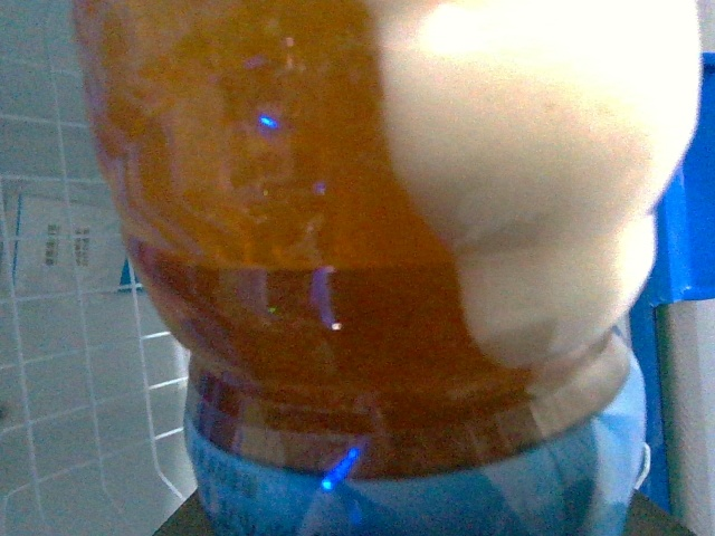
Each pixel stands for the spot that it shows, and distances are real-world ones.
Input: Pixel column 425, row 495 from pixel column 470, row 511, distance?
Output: 10 millimeters
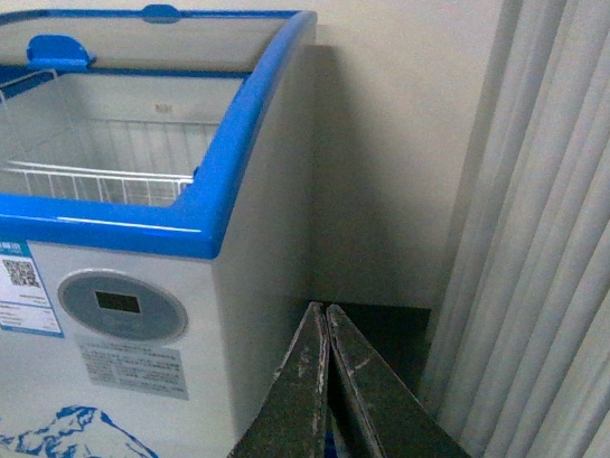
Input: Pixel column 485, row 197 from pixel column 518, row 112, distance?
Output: 146 millimeters
